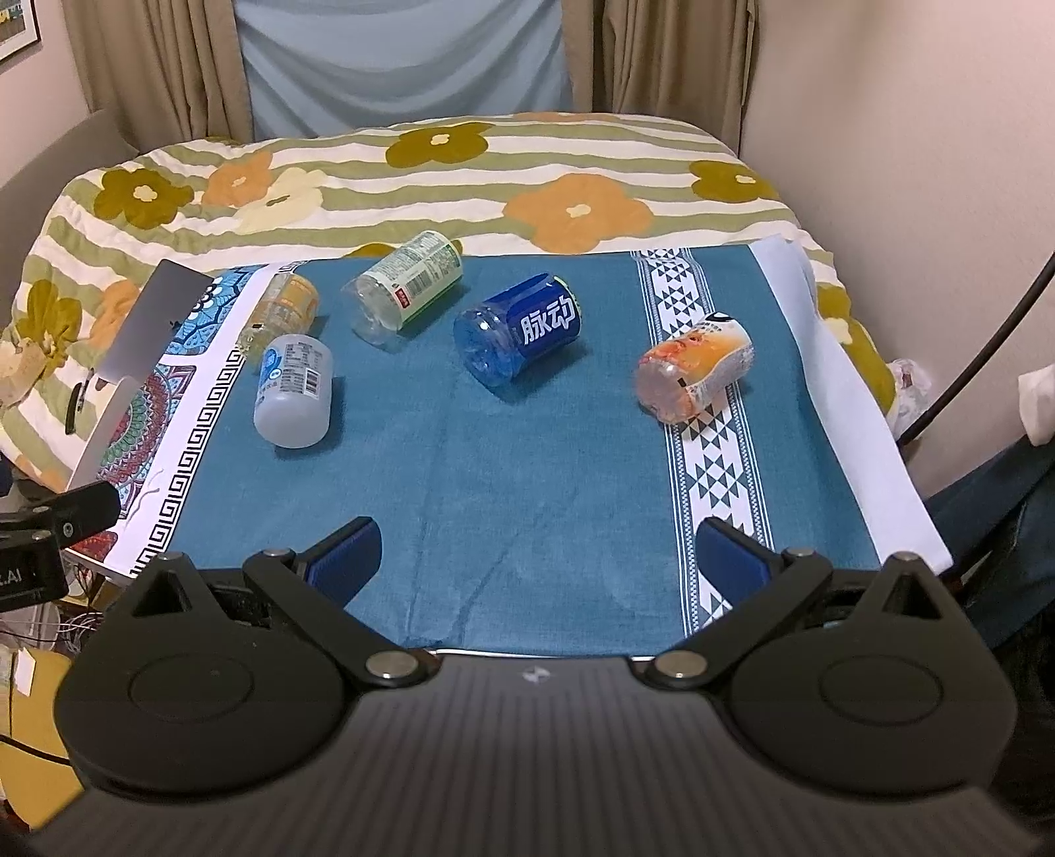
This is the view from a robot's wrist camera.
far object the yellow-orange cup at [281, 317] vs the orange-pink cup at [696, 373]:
yellow-orange cup
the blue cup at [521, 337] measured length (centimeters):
11
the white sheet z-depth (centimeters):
31
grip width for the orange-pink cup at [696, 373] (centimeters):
5
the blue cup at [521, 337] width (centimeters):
6
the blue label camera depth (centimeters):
34
